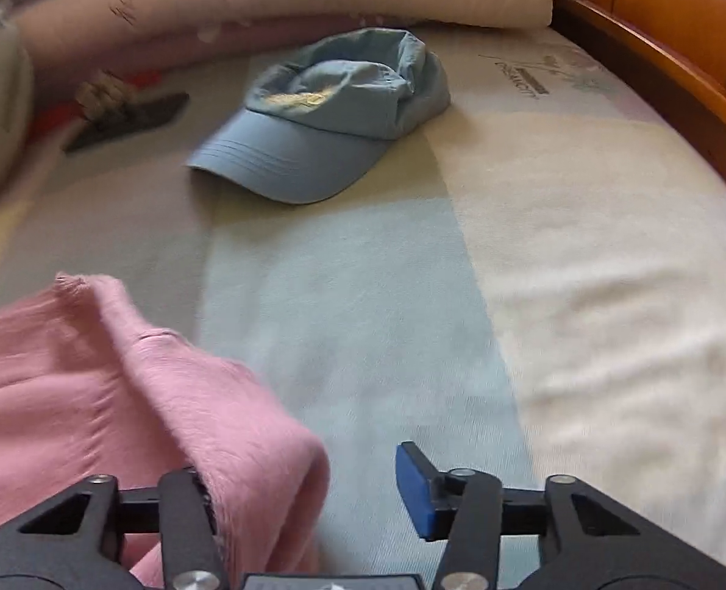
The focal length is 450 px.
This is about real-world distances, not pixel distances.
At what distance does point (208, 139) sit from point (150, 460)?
0.328m

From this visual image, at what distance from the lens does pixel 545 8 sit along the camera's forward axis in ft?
1.663

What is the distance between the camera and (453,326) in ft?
0.820

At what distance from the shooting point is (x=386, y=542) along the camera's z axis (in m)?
0.176

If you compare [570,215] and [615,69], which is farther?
[615,69]

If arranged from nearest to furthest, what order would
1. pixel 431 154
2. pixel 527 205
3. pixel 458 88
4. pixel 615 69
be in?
pixel 527 205
pixel 431 154
pixel 458 88
pixel 615 69

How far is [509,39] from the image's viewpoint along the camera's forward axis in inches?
21.70

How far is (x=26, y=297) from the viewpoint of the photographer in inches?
11.57

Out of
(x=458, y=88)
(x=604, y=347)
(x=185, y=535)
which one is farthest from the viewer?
(x=458, y=88)

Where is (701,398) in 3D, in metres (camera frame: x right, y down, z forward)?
(0.192, 0.051, 0.200)

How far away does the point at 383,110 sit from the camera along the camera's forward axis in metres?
0.351

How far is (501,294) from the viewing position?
26.3cm

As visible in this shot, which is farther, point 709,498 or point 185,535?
point 709,498

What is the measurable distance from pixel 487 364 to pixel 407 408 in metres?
0.050

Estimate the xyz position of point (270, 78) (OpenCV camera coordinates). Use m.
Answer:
(-0.085, -0.210, 0.397)

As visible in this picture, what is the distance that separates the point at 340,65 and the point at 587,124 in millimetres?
243

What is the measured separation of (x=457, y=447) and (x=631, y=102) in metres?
0.467

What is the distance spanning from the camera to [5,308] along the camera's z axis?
0.289 meters

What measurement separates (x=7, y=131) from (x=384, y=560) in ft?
1.950

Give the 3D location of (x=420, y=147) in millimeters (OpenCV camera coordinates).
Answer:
(49, -125, 368)

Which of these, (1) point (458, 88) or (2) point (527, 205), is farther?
(1) point (458, 88)

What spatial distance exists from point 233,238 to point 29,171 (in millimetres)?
367

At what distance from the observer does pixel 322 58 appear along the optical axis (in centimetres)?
40.7
